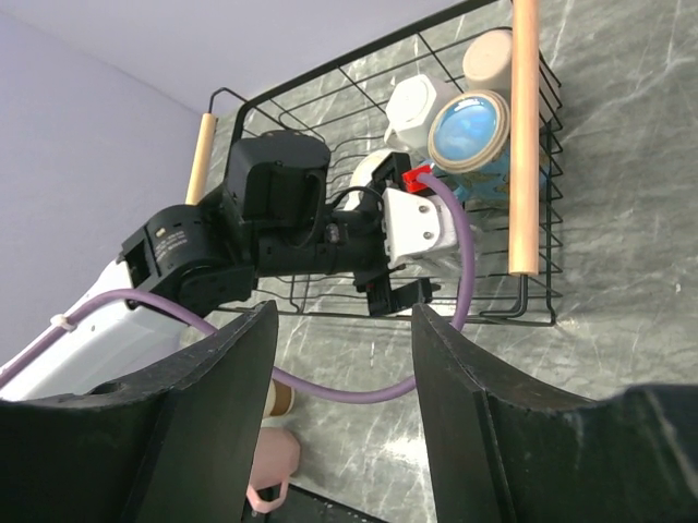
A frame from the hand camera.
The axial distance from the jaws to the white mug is 32.3 centimeters.
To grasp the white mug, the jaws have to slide right.
